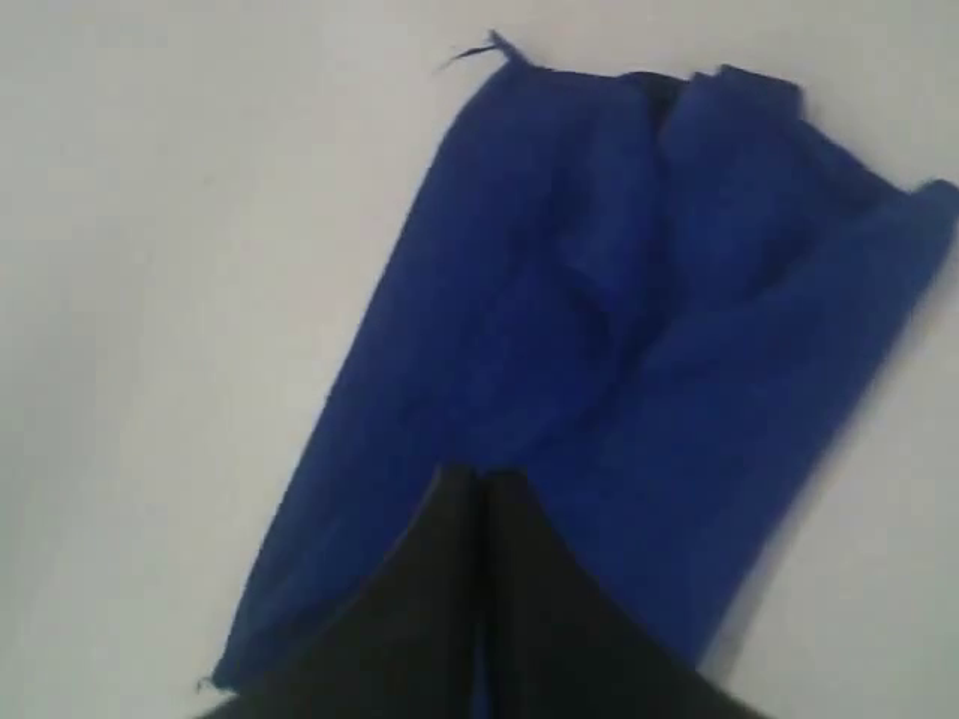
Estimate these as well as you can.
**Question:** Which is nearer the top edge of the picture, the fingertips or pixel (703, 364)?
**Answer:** pixel (703, 364)

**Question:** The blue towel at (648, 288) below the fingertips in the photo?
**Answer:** no

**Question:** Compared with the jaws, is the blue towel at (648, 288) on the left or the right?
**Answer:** right

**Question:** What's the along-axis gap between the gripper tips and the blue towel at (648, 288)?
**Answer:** 16.8 centimetres

